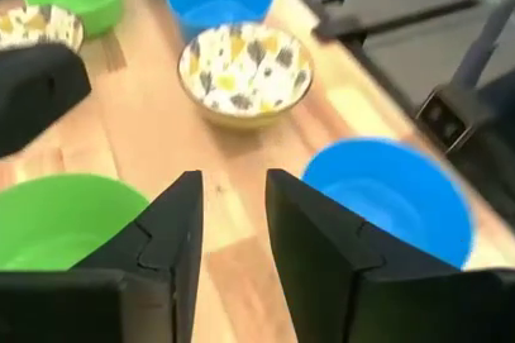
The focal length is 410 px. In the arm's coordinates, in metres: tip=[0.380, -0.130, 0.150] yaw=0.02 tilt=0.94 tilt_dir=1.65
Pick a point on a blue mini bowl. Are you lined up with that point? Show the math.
Blue mini bowl: at (372, 174)
Going straight down, the gripper lands at: (239, 317)
Offset right in the picture ≈ 0.119 m
Offset up in the picture ≈ 0.111 m
Picture right, in the arm's axes = (cos(yaw), sin(yaw)) = (cos(0.02), sin(0.02)) = (1.000, 0.020)
Picture up, in the arm's axes = (-sin(yaw), cos(yaw)) = (-0.020, 1.000)
Move = offset right × picture right + offset up × picture up = 0.119 × (1.000, 0.020) + 0.111 × (-0.020, 1.000) = (0.117, 0.113) m
New position = tip + move = (0.380, -0.130) + (0.117, 0.113) = (0.497, -0.017) m
Length of the move = √(0.117² + 0.113²) = 0.163 m
Lined up (within 0.02 m)? 0.163 ≥ 0.02, so no
